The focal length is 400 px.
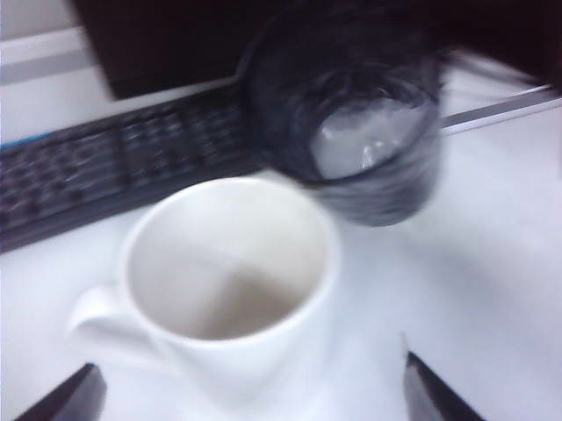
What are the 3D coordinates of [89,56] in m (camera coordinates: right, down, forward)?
(-0.189, -0.147, 0.379)

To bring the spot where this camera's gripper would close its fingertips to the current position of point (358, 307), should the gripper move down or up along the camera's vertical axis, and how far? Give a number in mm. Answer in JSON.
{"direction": "down", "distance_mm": 28}

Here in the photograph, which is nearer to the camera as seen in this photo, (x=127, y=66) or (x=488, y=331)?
(x=488, y=331)

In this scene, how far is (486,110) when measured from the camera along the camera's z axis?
16.35 inches

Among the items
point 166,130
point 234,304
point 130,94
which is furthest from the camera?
point 166,130

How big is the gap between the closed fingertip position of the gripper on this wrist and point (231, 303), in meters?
0.14

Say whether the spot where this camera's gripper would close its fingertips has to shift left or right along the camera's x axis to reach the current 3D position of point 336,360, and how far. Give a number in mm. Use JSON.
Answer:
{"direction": "right", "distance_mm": 39}

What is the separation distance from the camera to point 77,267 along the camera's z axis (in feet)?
1.02

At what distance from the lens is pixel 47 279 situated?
30.5 cm

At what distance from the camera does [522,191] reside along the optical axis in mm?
337

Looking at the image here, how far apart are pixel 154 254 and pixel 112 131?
10.38 inches

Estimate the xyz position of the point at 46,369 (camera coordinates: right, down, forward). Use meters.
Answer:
(-0.154, 0.101, 0.255)

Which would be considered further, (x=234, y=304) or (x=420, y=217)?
(x=420, y=217)

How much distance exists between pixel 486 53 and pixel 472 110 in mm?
279

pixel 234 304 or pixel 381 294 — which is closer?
pixel 234 304

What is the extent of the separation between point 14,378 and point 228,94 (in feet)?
1.01

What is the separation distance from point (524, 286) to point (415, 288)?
2.89 inches

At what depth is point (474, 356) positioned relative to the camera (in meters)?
0.24

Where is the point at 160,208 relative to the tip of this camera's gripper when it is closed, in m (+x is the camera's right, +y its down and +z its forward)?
(-0.045, -0.039, 0.075)

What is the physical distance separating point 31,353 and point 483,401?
0.928ft

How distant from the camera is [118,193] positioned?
0.33m

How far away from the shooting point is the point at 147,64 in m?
0.31

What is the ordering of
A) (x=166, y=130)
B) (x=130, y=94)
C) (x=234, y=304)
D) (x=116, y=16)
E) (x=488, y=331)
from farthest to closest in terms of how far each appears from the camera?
(x=166, y=130) > (x=130, y=94) > (x=116, y=16) > (x=488, y=331) > (x=234, y=304)

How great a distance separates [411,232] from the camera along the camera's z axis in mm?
315

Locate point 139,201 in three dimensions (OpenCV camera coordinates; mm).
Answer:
(-124, -9, 333)

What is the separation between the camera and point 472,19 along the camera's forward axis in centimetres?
16.4

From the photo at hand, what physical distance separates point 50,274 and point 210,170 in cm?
14.7
